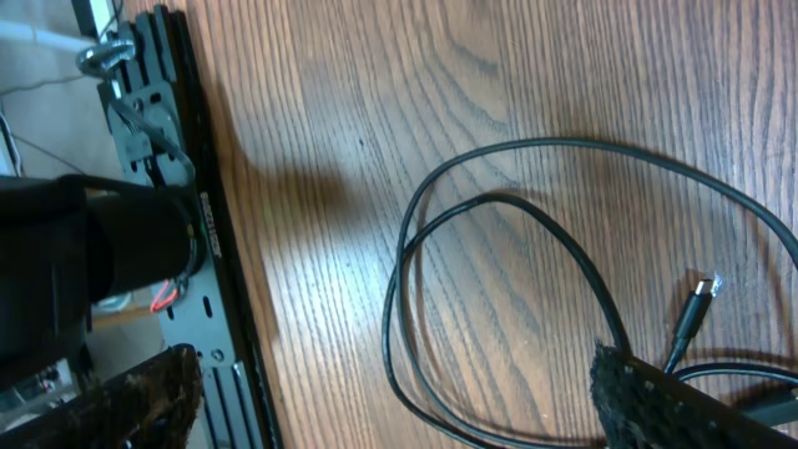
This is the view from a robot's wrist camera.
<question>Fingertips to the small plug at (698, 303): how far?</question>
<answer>6.6 in in a straight line.</answer>
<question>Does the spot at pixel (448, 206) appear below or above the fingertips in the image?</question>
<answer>The spot at pixel (448, 206) appears above the fingertips in the image.</answer>
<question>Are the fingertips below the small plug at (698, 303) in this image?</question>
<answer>Yes.</answer>
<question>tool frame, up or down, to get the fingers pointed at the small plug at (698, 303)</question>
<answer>Move the gripper down.</answer>
